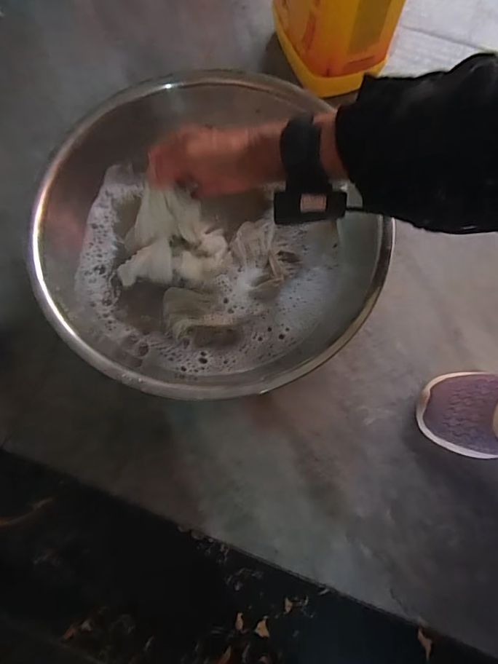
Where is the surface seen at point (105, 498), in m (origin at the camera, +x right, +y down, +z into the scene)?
(-0.164, 0.190, 0.480)

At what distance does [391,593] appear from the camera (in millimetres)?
457

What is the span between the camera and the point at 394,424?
501mm

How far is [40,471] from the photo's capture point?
493 mm

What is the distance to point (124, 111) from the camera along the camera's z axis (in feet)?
1.67

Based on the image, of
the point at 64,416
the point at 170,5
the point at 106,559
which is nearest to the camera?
the point at 106,559

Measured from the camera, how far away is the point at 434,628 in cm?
44.7

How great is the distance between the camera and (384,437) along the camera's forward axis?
0.50 meters

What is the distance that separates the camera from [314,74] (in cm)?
58.3

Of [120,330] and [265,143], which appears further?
[120,330]

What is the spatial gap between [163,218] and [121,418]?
0.24 metres

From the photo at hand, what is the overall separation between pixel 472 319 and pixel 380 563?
12.41 inches

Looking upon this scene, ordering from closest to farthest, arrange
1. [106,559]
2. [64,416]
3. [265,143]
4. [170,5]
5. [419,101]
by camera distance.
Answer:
[419,101] < [265,143] < [106,559] < [64,416] < [170,5]

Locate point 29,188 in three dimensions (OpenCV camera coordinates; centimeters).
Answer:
(-31.1, -20.3, 59.6)

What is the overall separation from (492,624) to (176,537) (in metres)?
0.34

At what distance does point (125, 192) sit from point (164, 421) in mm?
300

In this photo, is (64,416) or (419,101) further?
(64,416)

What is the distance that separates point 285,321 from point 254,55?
0.44 metres

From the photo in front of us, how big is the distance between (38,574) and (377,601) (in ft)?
1.21

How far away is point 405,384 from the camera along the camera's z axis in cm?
51.6

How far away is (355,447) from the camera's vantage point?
0.50m

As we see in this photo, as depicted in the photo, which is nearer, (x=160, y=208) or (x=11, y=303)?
(x=160, y=208)

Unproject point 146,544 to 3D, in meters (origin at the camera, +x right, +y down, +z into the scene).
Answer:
(-0.113, 0.235, 0.463)
